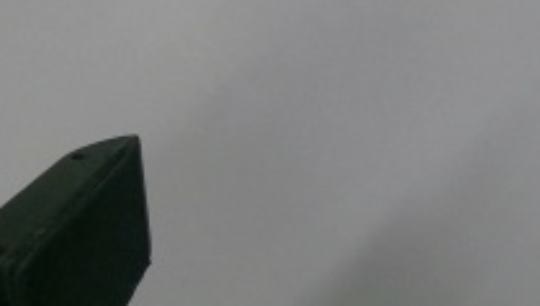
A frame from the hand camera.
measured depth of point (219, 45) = 20.0 cm
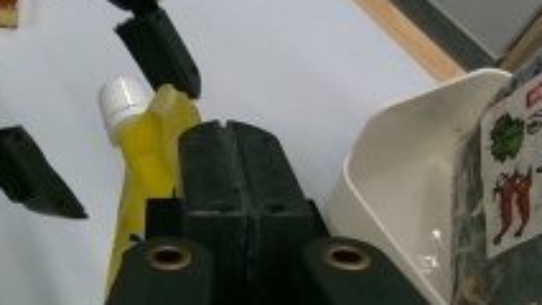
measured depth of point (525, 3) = 147.4 cm
